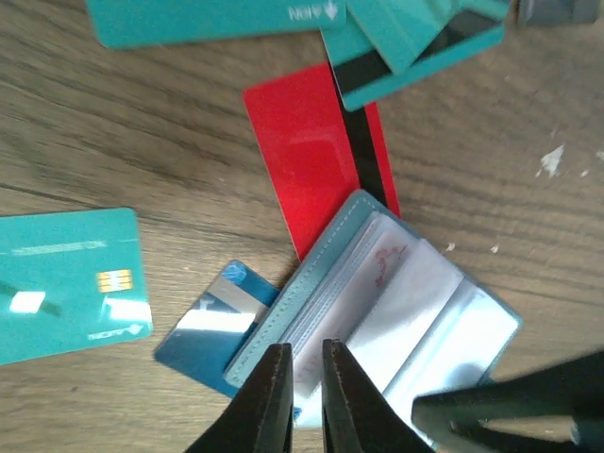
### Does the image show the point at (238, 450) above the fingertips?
No.

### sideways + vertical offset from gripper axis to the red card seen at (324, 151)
7 mm to the right, 36 mm up.

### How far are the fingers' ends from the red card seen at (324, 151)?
90 mm.

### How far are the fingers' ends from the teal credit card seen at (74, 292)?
95 mm.

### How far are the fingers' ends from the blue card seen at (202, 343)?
79 mm.

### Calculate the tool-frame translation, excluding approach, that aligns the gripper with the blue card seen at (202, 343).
45 mm to the left, 40 mm down.

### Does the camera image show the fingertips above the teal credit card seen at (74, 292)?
No.

